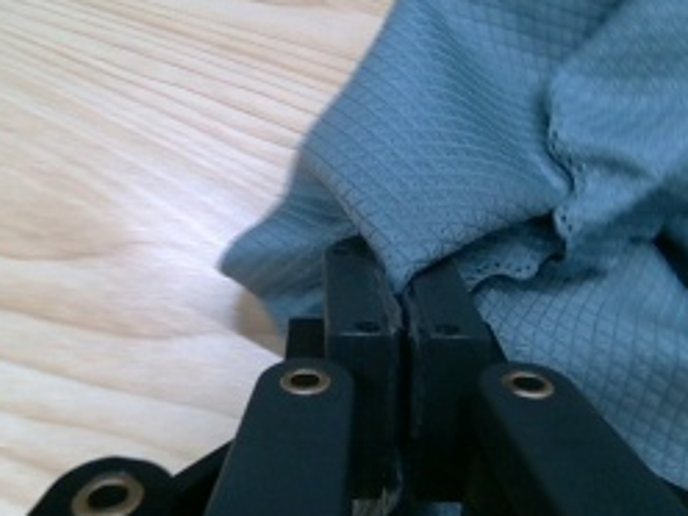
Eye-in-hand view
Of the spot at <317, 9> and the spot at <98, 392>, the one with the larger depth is the spot at <317, 9>.
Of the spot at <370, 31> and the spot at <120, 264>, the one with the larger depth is the spot at <370, 31>.
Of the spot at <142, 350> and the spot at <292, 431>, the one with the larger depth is the spot at <142, 350>.
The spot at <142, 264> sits 140 mm from the camera.
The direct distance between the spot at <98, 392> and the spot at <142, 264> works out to 31 mm.
